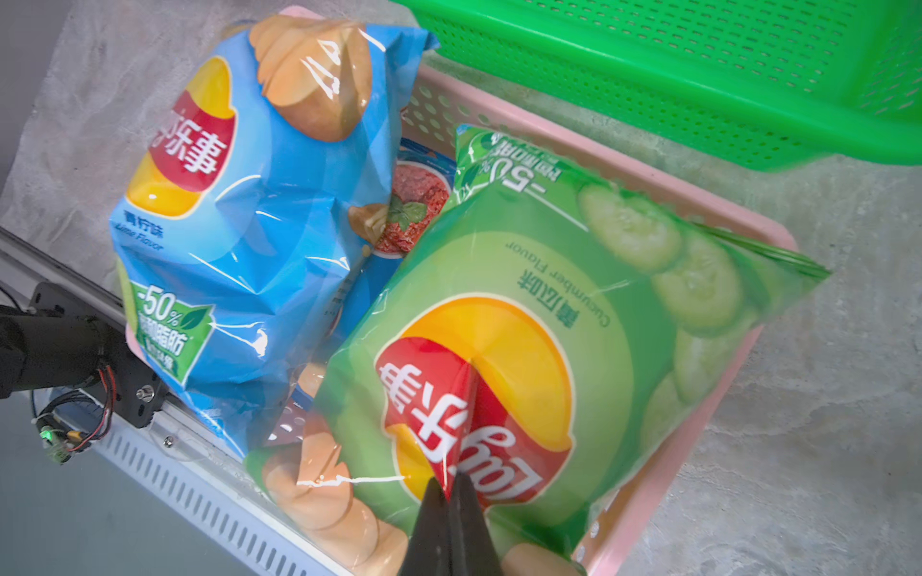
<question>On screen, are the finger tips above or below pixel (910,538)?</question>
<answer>above</answer>
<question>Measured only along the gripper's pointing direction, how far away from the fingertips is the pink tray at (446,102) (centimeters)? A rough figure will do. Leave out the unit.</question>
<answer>17</answer>
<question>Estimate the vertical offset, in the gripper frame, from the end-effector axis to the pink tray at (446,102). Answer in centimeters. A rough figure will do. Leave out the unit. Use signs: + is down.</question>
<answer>-10</answer>
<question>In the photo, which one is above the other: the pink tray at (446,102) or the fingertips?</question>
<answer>the pink tray at (446,102)</answer>
